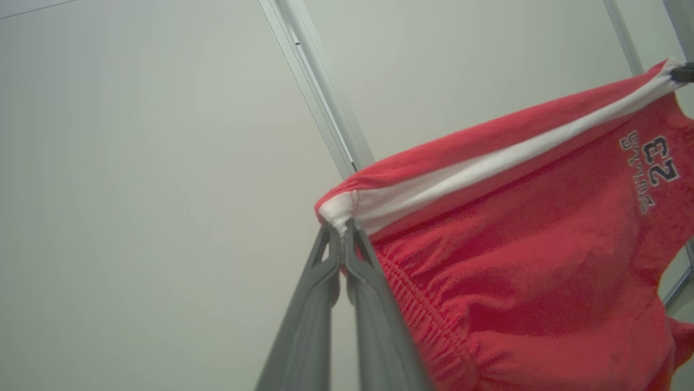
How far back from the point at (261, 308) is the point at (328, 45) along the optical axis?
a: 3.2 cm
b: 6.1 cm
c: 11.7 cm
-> c
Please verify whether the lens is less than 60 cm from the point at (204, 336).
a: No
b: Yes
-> b
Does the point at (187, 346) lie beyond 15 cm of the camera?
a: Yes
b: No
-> a
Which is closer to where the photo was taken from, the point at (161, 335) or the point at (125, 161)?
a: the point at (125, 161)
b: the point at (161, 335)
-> b
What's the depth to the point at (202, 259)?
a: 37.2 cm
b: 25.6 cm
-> a
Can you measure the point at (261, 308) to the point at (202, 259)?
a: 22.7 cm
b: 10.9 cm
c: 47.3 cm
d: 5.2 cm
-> b
